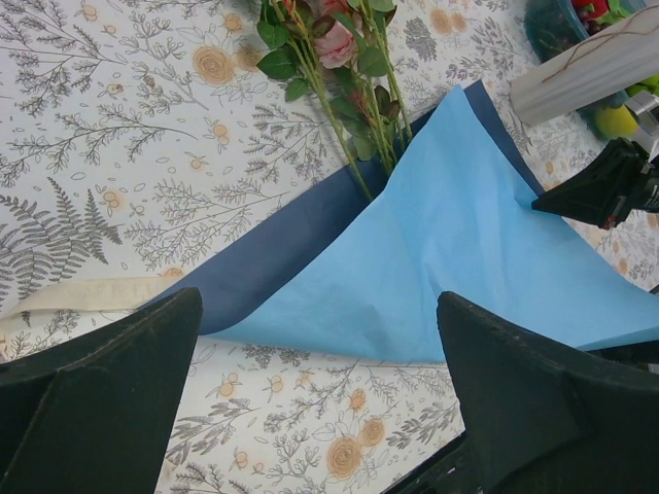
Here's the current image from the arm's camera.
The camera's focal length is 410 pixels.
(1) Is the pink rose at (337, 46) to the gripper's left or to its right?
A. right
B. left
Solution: A.
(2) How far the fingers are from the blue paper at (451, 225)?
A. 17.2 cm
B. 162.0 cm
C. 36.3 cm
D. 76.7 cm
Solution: C.
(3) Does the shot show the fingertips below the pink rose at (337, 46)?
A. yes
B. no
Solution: A.
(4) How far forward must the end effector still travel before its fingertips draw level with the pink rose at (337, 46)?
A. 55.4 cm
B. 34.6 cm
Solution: B.
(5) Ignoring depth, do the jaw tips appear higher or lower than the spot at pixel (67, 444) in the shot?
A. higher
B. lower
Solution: A.
